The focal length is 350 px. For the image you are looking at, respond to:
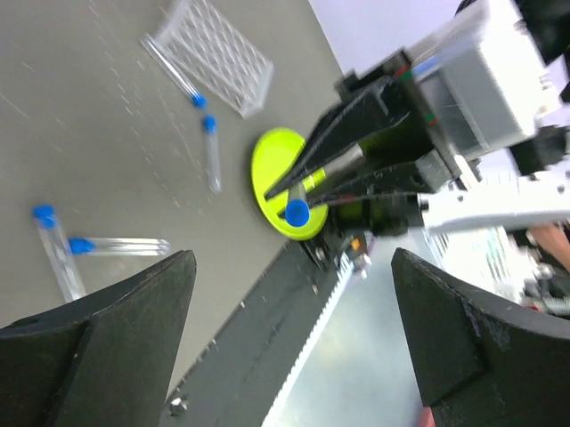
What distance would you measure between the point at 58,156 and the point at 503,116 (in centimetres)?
31.7

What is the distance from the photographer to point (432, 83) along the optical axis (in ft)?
0.400

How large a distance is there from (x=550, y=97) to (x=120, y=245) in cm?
31.9

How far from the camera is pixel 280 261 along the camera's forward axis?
1.502 ft

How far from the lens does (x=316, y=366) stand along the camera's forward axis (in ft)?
1.546

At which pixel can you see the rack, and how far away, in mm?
(218, 58), 430 mm

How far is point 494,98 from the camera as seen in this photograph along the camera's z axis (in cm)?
11.1

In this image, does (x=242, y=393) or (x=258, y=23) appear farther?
(x=258, y=23)

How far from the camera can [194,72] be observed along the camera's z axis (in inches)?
15.91

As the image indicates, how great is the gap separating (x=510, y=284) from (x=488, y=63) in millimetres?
1201

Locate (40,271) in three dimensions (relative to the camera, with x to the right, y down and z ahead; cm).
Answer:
(-19.2, 4.5, 26.6)

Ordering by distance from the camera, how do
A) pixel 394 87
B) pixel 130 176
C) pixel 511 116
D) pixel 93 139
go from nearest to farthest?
pixel 511 116
pixel 394 87
pixel 93 139
pixel 130 176

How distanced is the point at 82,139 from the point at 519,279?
132.5cm

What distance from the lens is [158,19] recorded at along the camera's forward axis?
1.250 feet

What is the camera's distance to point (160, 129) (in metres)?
0.363

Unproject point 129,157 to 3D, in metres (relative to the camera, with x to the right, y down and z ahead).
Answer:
(-0.154, -0.055, 0.333)

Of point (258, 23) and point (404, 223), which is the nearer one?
point (404, 223)

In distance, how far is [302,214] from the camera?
0.184 meters
